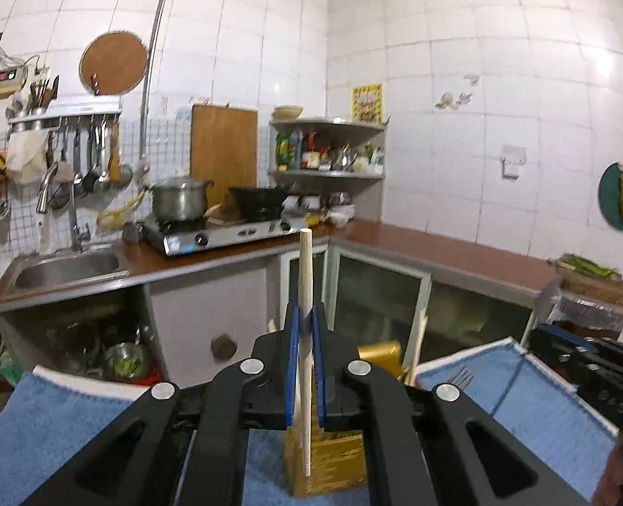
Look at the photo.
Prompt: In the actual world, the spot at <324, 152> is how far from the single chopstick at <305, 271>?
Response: 1.77 metres

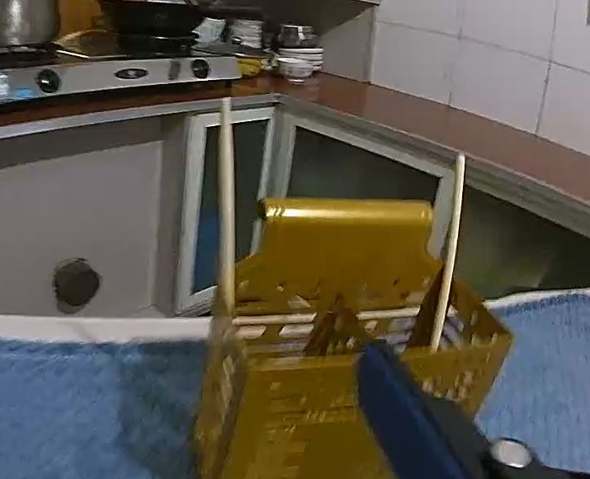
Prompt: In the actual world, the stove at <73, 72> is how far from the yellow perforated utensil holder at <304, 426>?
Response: 0.96 metres

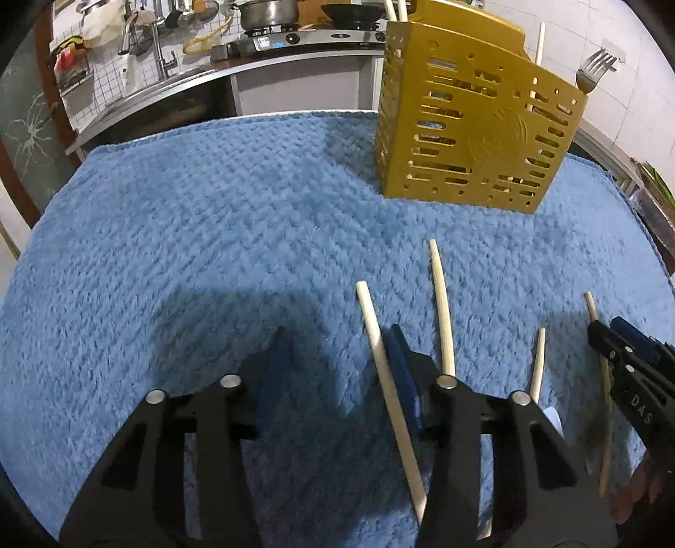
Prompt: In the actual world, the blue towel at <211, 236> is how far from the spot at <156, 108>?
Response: 0.85 metres

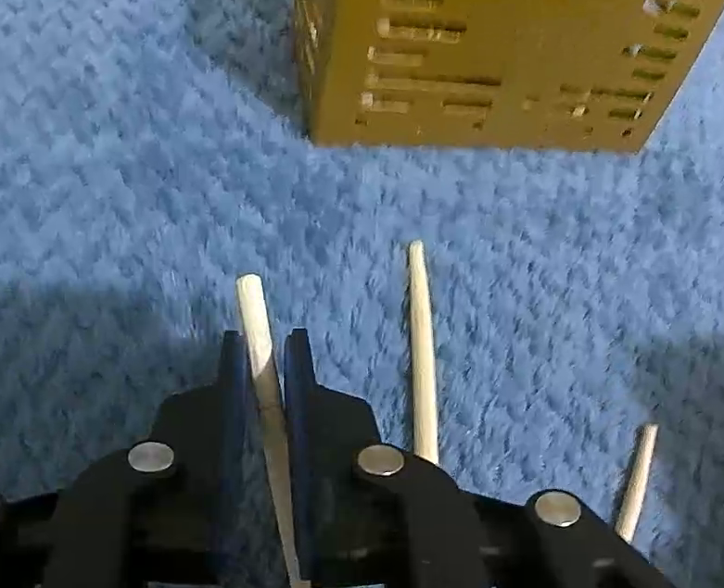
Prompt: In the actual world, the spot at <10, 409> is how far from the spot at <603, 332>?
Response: 0.18 metres

